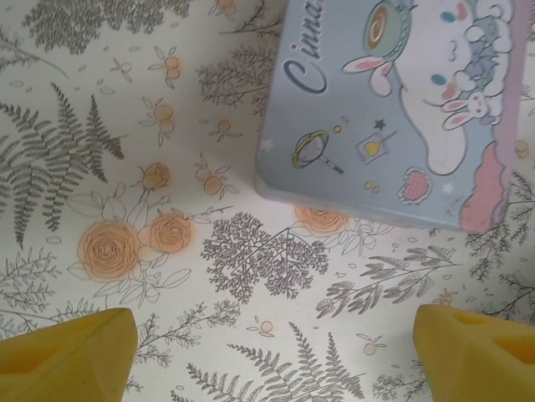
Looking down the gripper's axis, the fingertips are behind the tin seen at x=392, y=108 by 0.094 metres.
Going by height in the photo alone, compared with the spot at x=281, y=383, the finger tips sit higher.
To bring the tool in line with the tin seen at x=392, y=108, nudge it right.
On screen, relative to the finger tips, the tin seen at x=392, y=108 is higher.
